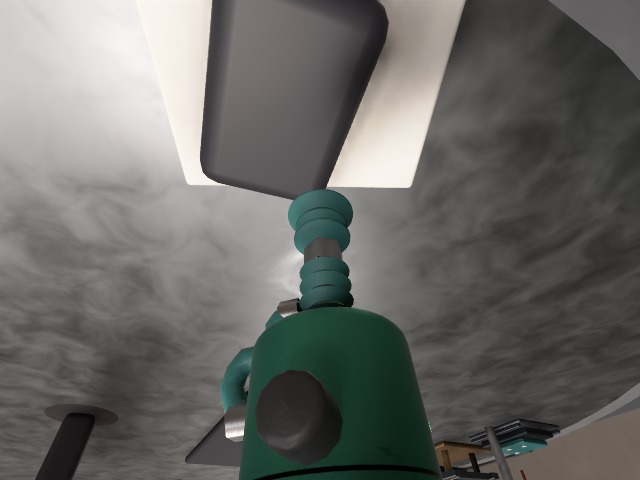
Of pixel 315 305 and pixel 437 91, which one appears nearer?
pixel 315 305

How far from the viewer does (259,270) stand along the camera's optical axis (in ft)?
1.109

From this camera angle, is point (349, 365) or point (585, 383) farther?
point (585, 383)

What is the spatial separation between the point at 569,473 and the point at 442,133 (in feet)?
19.111

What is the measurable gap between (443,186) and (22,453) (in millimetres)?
1067

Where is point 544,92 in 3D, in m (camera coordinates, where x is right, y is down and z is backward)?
(0.154, -0.101, -0.222)

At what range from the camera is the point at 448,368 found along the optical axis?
1.732 ft

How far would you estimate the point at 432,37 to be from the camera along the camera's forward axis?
0.189 metres

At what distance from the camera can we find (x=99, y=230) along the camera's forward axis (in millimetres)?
290

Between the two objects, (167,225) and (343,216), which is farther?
(167,225)

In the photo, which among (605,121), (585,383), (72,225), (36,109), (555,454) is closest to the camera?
(36,109)

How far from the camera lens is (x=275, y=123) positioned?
0.190 m

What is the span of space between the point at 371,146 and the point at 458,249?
15.9 cm

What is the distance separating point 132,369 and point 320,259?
0.508 m

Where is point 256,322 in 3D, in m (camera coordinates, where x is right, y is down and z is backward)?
(-0.080, 0.103, -0.407)

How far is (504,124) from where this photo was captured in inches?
9.33

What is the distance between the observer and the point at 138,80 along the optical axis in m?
0.205

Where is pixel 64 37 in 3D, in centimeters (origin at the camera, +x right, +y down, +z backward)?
(-14.8, -11.7, -18.8)

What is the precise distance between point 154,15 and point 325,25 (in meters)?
0.096

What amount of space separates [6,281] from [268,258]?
0.271 metres

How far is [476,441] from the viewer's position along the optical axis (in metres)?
0.793

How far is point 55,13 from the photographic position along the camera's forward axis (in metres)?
0.180

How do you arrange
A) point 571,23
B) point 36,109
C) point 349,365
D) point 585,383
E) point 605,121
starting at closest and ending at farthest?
point 349,365, point 571,23, point 36,109, point 605,121, point 585,383
